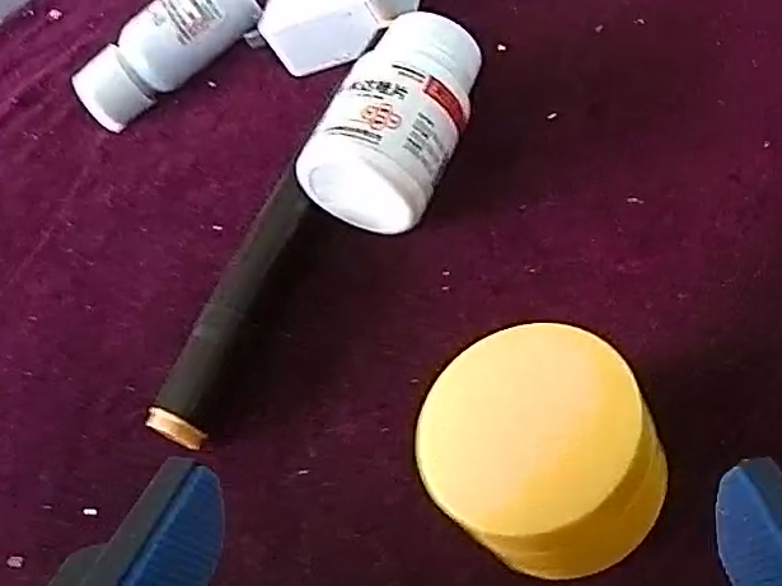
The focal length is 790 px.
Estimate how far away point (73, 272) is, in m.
0.256
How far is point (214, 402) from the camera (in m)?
0.187
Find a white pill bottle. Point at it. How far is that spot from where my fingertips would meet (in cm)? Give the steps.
Where the fingertips would meet: pixel (470, 486), depth: about 12.9 cm
White pill bottle: pixel (374, 160), depth: about 18.2 cm
Forward = object depth - fingertip depth = 18.2 - 12.9 = 5.3 cm
Right of the fingertips: about -2.2 cm
Down from the fingertips: about -6.2 cm
Total distance = sqrt(forward^2 + right^2 + down^2) = sqrt(5.3^2 + (-2.2)^2 + (-6.2)^2) = 8.4 cm
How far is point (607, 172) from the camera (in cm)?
18.8
